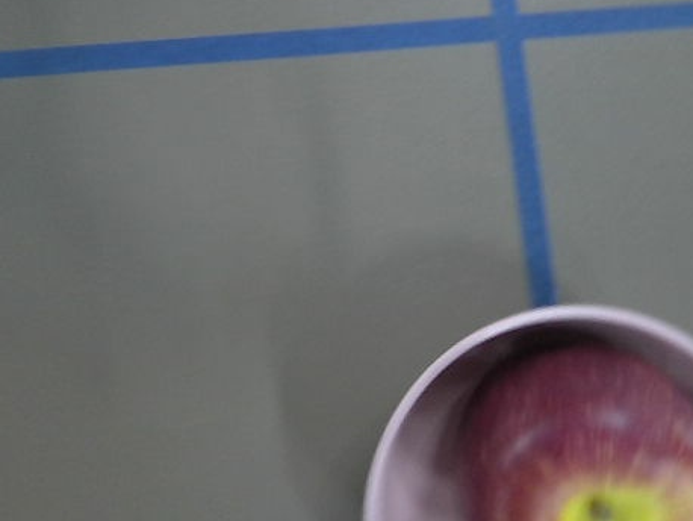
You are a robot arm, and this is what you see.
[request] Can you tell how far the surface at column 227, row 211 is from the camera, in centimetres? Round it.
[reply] It's roughly 25 centimetres from the lens.
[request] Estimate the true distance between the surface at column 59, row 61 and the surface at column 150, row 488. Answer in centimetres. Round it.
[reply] They're about 15 centimetres apart.
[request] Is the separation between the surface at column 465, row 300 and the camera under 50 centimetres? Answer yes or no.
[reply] yes
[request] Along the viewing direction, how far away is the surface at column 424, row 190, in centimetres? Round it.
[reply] It's 25 centimetres away.
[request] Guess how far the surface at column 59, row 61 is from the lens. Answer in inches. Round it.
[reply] 10 inches, roughly.
